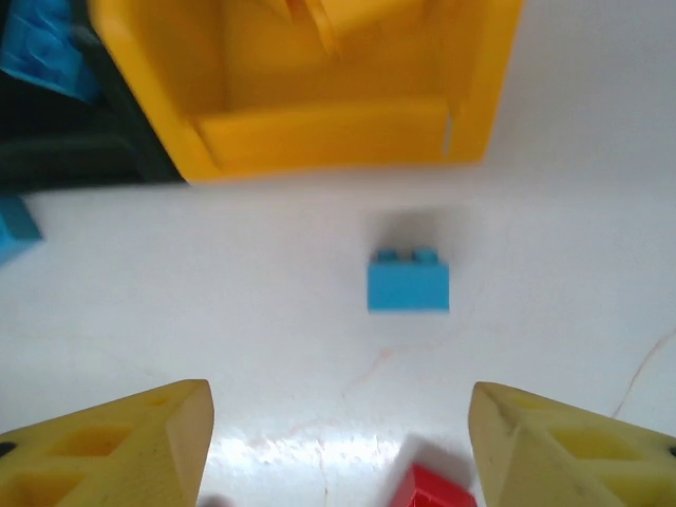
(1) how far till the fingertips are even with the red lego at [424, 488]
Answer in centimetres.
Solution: 4.5 cm
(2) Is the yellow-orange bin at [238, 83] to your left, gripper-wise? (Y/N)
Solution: Y
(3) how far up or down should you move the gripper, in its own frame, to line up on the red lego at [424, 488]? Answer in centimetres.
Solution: Down: 9.9 cm
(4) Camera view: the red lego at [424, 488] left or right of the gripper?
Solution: Right
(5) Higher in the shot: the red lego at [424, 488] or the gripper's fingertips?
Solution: The gripper's fingertips
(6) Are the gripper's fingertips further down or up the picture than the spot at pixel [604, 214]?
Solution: Down
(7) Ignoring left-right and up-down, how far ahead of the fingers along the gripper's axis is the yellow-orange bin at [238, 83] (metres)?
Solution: 0.138 m
